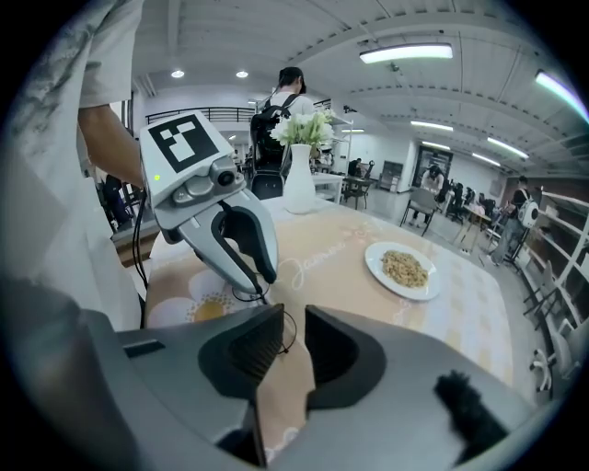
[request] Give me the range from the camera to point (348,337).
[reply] roughly 6.0 cm
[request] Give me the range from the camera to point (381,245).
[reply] roughly 27.6 cm
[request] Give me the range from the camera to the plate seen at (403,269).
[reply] roughly 20.1 cm
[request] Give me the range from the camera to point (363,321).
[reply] roughly 7.1 cm
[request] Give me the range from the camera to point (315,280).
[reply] roughly 20.9 cm
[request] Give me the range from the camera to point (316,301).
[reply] roughly 17.6 cm
